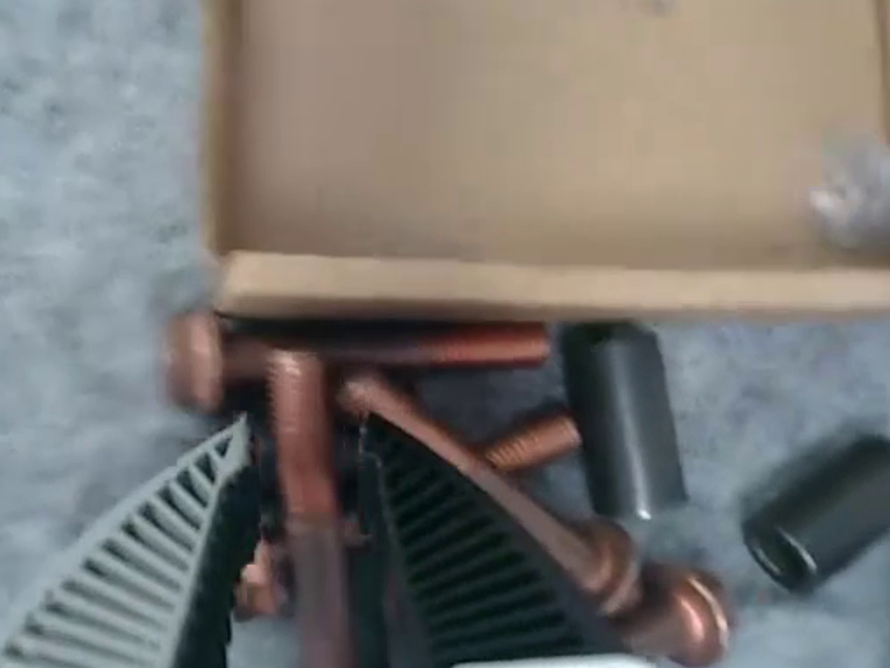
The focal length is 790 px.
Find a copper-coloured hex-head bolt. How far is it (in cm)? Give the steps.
Location: (682, 625)
Endpoints: (667, 657), (689, 569)
Size in pixels = sqrt((689 - 667)^2 + (657 - 569)^2) = 91 px
Real size: about 1.6 cm
Depth = focal length * real size / size in pixels = 790 * 1.6 / 91 = 13.9 cm
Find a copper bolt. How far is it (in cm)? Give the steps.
Location: (545, 440)
Endpoints: (490, 464), (575, 426)
Size in pixels = sqrt((575 - 490)^2 + (464 - 426)^2) = 93 px
Real size: about 1.8 cm
Depth = focal length * real size / size in pixels = 790 * 1.8 / 93 = 15.3 cm
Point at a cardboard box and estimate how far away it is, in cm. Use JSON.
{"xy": [482, 125], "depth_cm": 15.1}
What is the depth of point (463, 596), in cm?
9.2
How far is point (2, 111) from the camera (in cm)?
13.3
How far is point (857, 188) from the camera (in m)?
0.161
